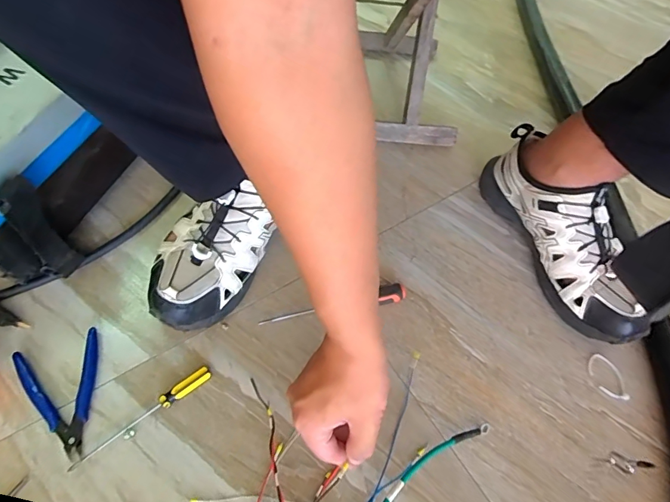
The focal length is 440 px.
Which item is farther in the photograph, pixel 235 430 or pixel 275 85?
pixel 235 430

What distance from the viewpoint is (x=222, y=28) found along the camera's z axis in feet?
0.681

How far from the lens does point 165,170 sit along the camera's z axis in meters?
0.369

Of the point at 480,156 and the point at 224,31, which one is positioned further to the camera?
the point at 480,156

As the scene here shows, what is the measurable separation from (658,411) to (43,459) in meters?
0.629

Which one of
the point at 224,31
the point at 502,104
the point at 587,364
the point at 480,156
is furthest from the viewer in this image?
the point at 502,104

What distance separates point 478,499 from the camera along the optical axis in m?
0.423

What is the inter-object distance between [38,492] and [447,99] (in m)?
0.732

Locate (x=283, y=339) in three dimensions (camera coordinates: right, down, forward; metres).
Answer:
(-0.057, 0.097, 0.484)

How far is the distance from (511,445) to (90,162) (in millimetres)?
550

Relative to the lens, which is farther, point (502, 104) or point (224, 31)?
point (502, 104)

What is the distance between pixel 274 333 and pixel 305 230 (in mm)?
242

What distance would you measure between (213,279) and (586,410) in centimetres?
42.0

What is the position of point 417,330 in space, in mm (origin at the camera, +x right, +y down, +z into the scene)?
(94, 90, 502)

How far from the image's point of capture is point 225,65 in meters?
0.219

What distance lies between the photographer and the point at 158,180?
0.574 meters

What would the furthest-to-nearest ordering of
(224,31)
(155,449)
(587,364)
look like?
1. (587,364)
2. (155,449)
3. (224,31)

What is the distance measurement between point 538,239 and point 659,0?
81.1 cm

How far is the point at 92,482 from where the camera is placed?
400mm

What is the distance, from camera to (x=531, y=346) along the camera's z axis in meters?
0.510

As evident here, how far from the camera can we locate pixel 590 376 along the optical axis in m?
0.501

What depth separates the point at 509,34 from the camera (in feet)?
2.827

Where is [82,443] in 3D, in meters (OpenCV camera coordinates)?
(-0.239, 0.181, 0.412)
